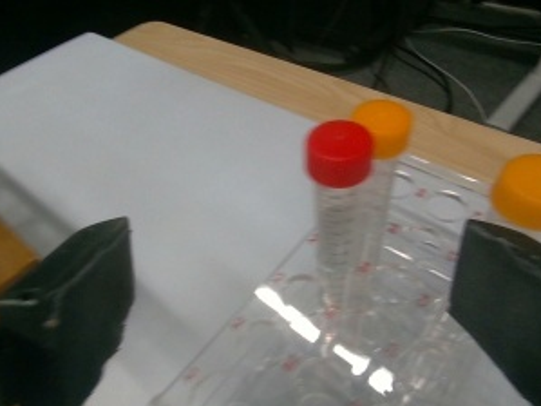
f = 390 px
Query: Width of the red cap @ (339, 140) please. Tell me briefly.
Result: About 0.7 in.
